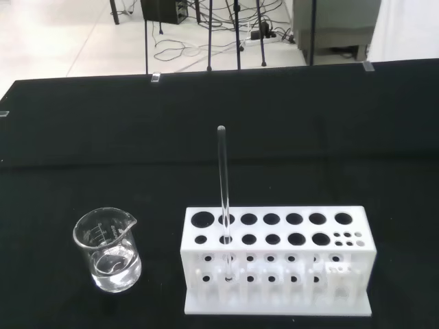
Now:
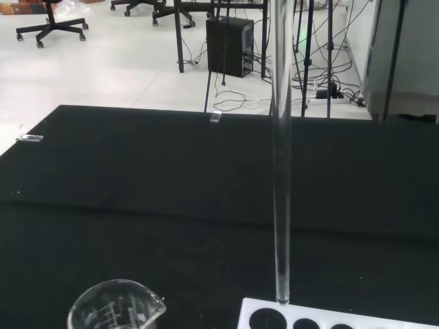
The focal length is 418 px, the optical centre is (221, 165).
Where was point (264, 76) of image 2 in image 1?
[200, 21]
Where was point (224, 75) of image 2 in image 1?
[160, 23]
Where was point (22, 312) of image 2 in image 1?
[32, 244]
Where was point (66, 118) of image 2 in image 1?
[24, 92]
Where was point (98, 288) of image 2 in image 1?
[89, 215]
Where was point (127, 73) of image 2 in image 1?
[61, 30]
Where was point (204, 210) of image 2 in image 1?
[156, 156]
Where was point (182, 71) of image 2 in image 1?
[117, 23]
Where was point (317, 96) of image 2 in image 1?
[251, 38]
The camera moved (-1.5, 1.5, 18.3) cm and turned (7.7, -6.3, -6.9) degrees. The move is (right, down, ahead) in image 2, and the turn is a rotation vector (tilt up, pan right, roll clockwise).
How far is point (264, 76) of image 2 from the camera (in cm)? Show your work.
Same point in image 1: (200, 21)
Lens distortion: small
With the camera's turn undone = (200, 21) rotated by (-7.7, 6.3, 6.9) degrees = (259, 82)
Shift in y = 82 − 76 = 6 px, too small to triangulate
Depth by eye ≈ 293.8 cm
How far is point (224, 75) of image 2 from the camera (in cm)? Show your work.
Same point in image 1: (160, 23)
Lens distortion: small
With the camera's turn undone = (160, 23) rotated by (-7.7, 6.3, 6.9) degrees = (221, 81)
Shift in y = 81 − 75 = 6 px, too small to triangulate
Depth by eye ≈ 288.9 cm
